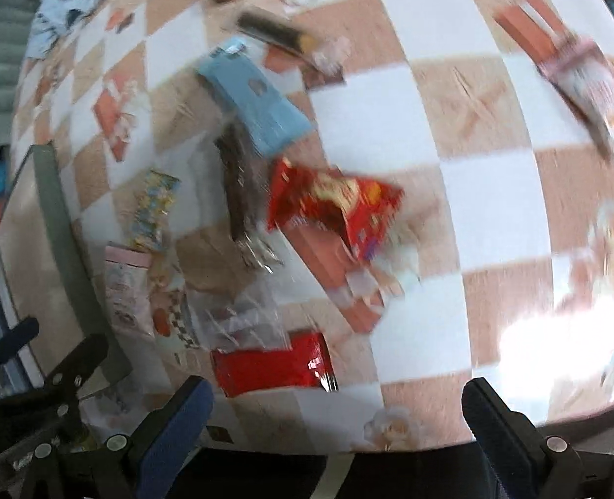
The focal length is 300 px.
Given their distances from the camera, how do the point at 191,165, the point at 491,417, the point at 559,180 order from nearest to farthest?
the point at 491,417 < the point at 559,180 < the point at 191,165

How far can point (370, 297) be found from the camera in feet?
0.682

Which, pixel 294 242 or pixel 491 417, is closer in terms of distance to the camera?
pixel 491 417

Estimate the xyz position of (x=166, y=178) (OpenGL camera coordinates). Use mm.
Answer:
(-120, 63, -238)

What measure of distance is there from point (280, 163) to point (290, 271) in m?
0.077

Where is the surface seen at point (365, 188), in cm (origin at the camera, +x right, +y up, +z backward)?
(3.5, 3.9, -18.7)

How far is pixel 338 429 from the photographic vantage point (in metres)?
0.240

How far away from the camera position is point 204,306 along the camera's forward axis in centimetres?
25.2

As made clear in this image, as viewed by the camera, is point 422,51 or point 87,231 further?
point 87,231

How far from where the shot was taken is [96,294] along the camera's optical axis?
300 millimetres

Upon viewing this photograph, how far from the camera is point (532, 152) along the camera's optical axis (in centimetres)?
15.5

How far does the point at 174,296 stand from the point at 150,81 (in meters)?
0.204

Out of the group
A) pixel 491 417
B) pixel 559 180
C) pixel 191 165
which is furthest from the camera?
pixel 191 165

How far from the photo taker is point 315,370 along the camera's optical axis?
23.3 cm

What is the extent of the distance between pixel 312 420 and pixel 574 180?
0.293 m

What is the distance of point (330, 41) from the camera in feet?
0.586

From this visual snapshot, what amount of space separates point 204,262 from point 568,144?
11.45 inches

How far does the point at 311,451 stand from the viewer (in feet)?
0.841

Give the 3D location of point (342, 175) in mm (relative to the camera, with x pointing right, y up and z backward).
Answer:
(23, 49, -197)

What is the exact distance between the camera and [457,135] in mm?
169

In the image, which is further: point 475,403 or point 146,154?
point 146,154

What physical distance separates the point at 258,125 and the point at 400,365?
0.675 feet

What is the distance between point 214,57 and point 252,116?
0.070 meters
